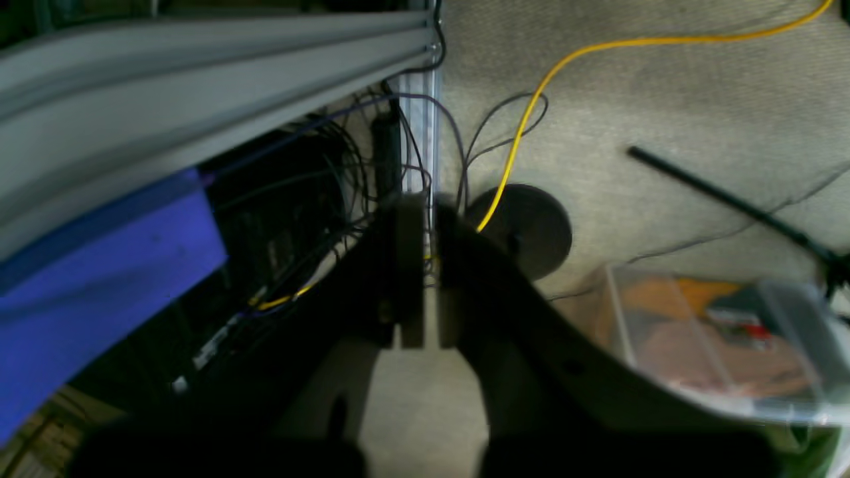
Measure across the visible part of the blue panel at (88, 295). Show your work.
True size ≈ 4.5 cm
Endpoints: (41, 238), (123, 338)
Size in pixels = √((123 − 41)² + (338 − 238)²) = 129 px
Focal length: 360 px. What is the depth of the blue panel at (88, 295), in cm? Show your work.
Distance = focal length × true size ÷ size in pixels = 360 × 4.5 ÷ 129 = 12.6 cm
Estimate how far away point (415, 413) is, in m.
1.176
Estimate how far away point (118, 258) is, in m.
0.136
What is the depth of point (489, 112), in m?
0.615
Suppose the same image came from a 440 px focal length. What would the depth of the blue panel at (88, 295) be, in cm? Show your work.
Distance = focal length × true size ÷ size in pixels = 440 × 4.5 ÷ 129 = 15.3 cm
